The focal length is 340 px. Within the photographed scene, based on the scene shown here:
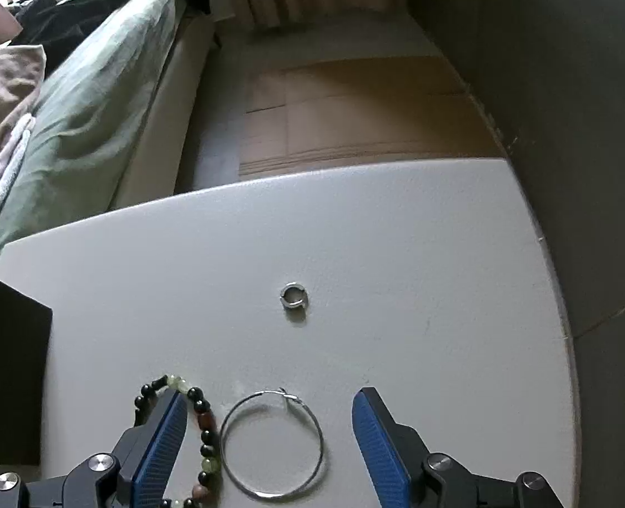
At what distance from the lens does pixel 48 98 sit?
0.434 meters

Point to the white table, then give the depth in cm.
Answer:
(429, 288), 16.1 cm

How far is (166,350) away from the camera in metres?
0.167

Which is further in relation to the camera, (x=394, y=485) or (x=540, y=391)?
(x=540, y=391)

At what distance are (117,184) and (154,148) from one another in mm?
161

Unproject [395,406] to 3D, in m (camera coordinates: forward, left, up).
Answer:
(0.137, -0.039, -0.065)

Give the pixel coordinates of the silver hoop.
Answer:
(272, 446)

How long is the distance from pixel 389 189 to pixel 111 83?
0.567 m

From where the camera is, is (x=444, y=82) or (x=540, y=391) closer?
(x=540, y=391)

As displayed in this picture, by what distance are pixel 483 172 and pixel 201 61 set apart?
1093 mm

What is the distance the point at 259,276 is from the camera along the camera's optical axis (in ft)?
0.591

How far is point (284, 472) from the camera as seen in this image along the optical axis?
0.130 metres

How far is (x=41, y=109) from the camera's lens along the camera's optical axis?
413 mm

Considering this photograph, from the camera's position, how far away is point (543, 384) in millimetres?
127

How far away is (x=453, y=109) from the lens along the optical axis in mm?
860

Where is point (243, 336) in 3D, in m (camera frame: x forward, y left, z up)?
(0.165, 0.035, -0.041)

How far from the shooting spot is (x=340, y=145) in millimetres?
839

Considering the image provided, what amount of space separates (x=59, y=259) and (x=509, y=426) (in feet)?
1.030
